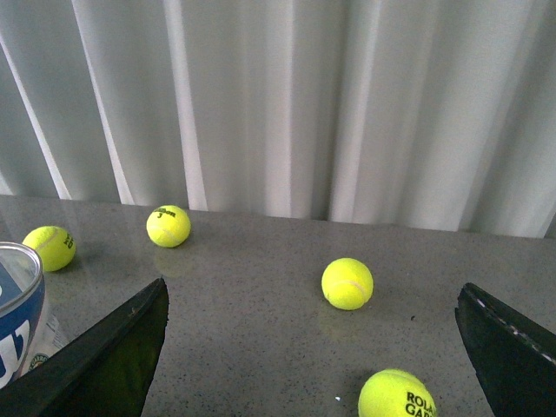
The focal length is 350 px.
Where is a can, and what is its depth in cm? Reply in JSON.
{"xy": [18, 304], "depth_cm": 20.8}
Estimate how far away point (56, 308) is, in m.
0.461
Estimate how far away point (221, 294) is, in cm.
49.0
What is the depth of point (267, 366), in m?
0.392
